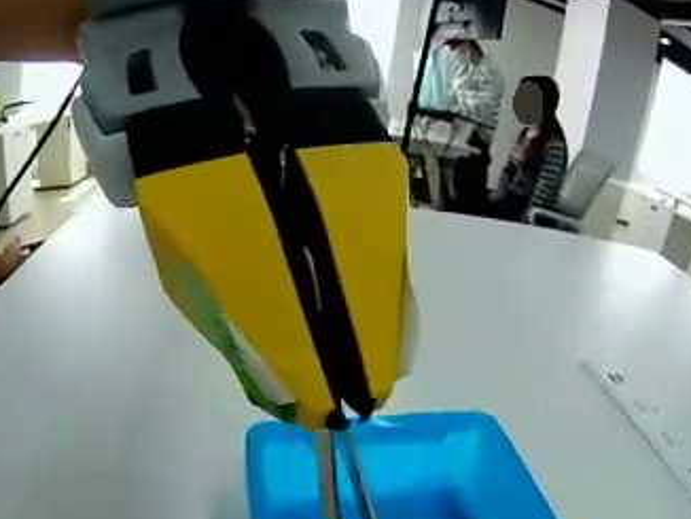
### distance from camera to the container at [480, 498]?
A: 0.05 m
B: 0.08 m
C: 0.12 m
D: 0.19 m
D

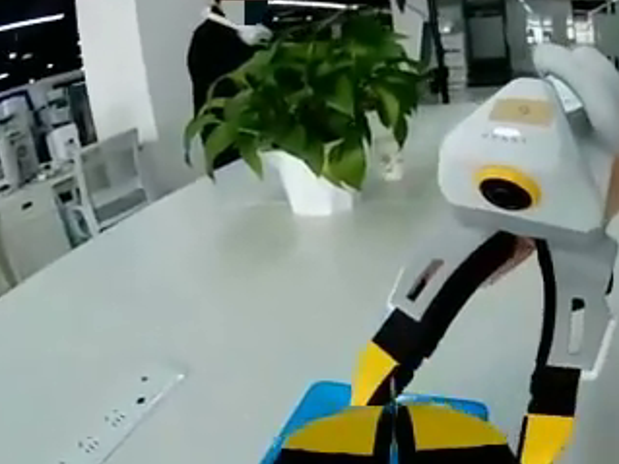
### distance from camera to the plant at [315, 101]?
A: 0.56 m
B: 0.25 m
A

